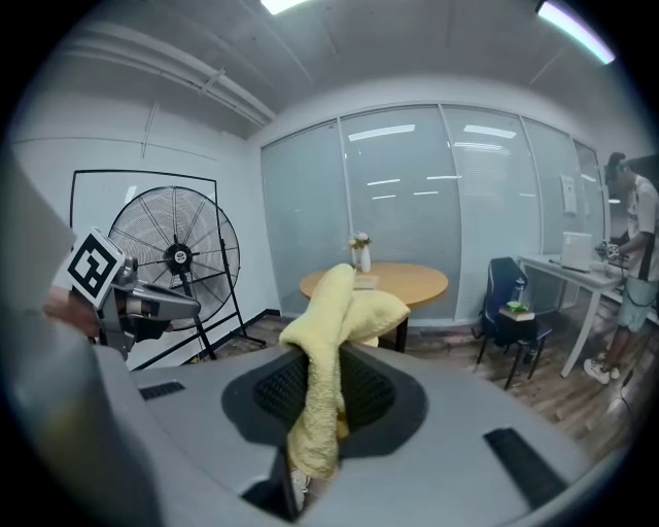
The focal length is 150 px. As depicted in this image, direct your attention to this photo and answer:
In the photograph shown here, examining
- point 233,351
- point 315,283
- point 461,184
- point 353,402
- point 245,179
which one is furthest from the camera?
point 245,179

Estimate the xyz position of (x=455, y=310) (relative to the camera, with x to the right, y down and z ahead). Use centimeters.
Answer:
(131.7, 48.2, 135.0)

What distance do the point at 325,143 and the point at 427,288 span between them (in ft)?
5.589

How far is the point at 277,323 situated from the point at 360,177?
2.004 meters

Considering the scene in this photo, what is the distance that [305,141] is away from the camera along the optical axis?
1502mm

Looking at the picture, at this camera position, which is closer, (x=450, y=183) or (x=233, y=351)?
(x=450, y=183)

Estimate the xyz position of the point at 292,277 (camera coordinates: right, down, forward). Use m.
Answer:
(-0.476, 0.159, 1.910)

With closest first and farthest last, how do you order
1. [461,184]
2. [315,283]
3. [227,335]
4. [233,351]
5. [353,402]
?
[353,402] → [315,283] → [461,184] → [233,351] → [227,335]

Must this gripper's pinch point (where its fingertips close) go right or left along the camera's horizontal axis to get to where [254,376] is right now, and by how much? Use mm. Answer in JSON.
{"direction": "left", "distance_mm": 25}

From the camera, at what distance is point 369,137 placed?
1.292 m

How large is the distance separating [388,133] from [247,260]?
7.175 feet

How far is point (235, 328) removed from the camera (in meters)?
1.624

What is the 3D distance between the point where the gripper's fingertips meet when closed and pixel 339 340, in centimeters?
1.5

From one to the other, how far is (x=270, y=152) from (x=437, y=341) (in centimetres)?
286.0

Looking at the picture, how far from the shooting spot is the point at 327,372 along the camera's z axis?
95mm

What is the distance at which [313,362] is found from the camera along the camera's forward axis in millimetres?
93

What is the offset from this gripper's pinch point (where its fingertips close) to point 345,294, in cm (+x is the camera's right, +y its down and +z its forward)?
(1.8, -3.1, 0.7)

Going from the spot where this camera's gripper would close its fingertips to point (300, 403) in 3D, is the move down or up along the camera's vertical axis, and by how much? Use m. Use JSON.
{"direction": "down", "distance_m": 0.042}

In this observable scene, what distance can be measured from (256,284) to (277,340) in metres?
0.838

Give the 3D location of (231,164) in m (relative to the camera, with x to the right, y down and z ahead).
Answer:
(-1.261, -1.274, 1.564)

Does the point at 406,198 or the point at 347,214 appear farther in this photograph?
the point at 347,214

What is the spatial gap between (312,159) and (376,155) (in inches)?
27.15

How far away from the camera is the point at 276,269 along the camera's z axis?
197.7 cm

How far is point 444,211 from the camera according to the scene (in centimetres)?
122.3

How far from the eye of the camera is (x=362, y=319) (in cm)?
10.9

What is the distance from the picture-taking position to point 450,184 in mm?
1147

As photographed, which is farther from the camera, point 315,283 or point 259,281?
point 259,281
